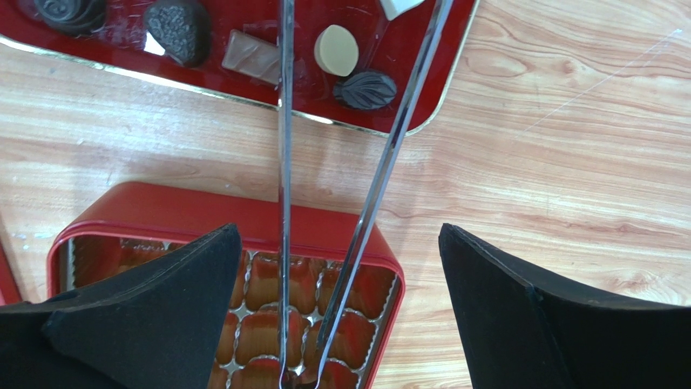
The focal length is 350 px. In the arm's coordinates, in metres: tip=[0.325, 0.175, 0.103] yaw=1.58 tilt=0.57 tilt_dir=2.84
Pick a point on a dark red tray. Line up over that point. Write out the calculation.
Dark red tray: pixel (390, 39)
Spot straight below the gripper: (315, 176)
Gap right in the picture ≈ 0.046 m
Gap up in the picture ≈ 0.083 m
Picture right, in the arm's axes = (cos(yaw), sin(yaw)) = (cos(1.58), sin(1.58)) = (-0.009, 1.000)
Picture up, in the arm's axes = (-sin(yaw), cos(yaw)) = (-1.000, -0.009)
Move = gap right × picture right + gap up × picture up = 0.046 × (-0.009, 1.000) + 0.083 × (-1.000, -0.009) = (-0.083, 0.045) m
New position = tip + move = (0.325, 0.175) + (-0.083, 0.045) = (0.242, 0.220) m
Length of the move = √((-0.083)² + 0.045²) = 0.094 m
Lined up before the move (within 0.02 m)? 0.094 ≥ 0.02, so no
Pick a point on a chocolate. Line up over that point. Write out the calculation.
Chocolate: pixel (176, 18)
Spot straight below the gripper: (315, 176)
Gap right in the picture ≈ -0.068 m
Gap up in the picture ≈ 0.091 m
Picture right, in the arm's axes = (cos(yaw), sin(yaw)) = (cos(1.58), sin(1.58)) = (-0.009, 1.000)
Picture up, in the arm's axes = (-sin(yaw), cos(yaw)) = (-1.000, -0.009)
Move = gap right × picture right + gap up × picture up = -0.068 × (-0.009, 1.000) + 0.091 × (-1.000, -0.009) = (-0.090, -0.069) m
New position = tip + move = (0.325, 0.175) + (-0.090, -0.069) = (0.235, 0.106) m
Length of the move = √((-0.090)² + (-0.069)²) = 0.113 m
Lined up before the move (within 0.02 m)? 0.113 ≥ 0.02, so no
